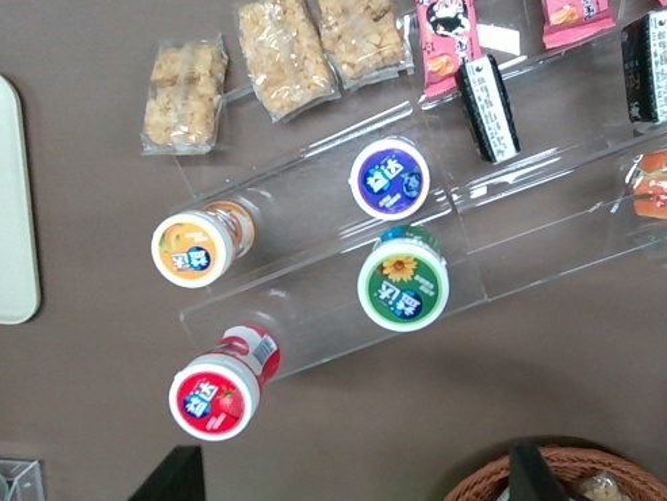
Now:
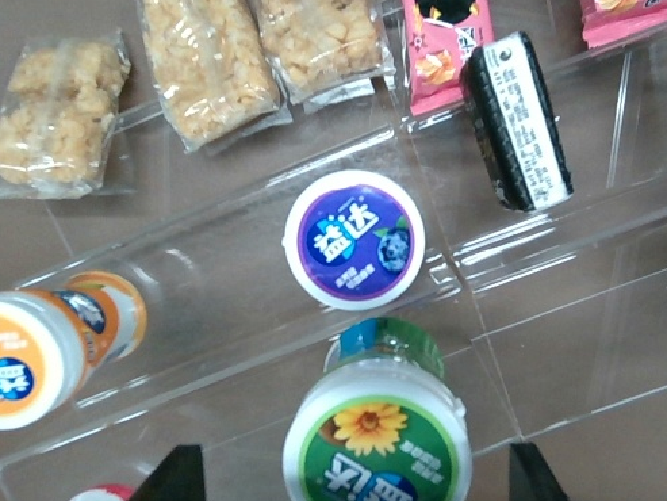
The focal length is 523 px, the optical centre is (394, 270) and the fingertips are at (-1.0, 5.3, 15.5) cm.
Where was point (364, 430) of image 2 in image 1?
[397, 269]
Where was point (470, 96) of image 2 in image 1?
[459, 91]
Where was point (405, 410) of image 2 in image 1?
[416, 260]
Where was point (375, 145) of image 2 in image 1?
[400, 119]
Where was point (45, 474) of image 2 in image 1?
[208, 318]
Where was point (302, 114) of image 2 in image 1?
[348, 93]
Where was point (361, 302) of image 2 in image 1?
[394, 215]
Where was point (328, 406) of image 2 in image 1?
[379, 258]
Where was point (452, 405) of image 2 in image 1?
[439, 259]
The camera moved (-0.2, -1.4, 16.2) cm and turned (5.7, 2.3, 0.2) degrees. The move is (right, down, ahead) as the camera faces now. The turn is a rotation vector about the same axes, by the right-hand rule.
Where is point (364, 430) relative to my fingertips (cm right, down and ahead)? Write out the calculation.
In image 1: (397, 269)
Lens distortion: small
Without the rotation = (397, 269) rotated by (-5.7, -2.3, -0.2) degrees = (376, 321)
Parallax in y = 321 - 430 = -109 px
Pixels from centre = 321 - 270 = 51 px
Depth = (focal length * move down - pixels from centre * move ahead) / parallax = (523 * (-1.4) - 51 * 16.2) / (-109) = (-732.2 - 826.2) / (-109) = -1558.4 / (-109) = 14.3 cm
Right of the camera = (x - centre x) * depth / focal length = (364 - 394) * 14.3 / 523 = -0.8 cm
Down from the camera = (y - centre y) * depth / focal length = (430 - 270) * 14.3 / 523 = 4.4 cm
From the fingertips = (right, down, depth) - fingertips = (-0.8, 4.4, 14.3) - (-1.0, 5.3, 15.5) = (0.2, -0.9, -1.2) cm
Between the fingers? maybe
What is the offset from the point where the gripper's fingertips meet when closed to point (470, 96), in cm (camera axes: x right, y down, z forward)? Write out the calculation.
In image 1: (459, 91)
Lens distortion: small
Without the rotation = (459, 91) rotated by (-5.7, -2.3, -0.2) degrees = (436, 148)
Parallax in y = 148 - 96 = 52 px
Pixels from centre = 148 - 270 = -122 px
Depth = (focal length * move down - pixels from centre * move ahead) / parallax = (523 * (-1.4) - (-122) * 16.2) / 52 = (-732.2 - (-1976.4)) / 52 = 1244.2 / 52 = 23.9 cm
Right of the camera = (x - centre x) * depth / focal length = (470 - 394) * 23.9 / 523 = 3.5 cm
Down from the camera = (y - centre y) * depth / focal length = (96 - 270) * 23.9 / 523 = -8.0 cm
From the fingertips = (right, down, depth) - fingertips = (3.5, -8.0, 23.9) - (-1.0, 5.3, 15.5) = (4.5, -13.3, 8.4) cm
Between the fingers? no
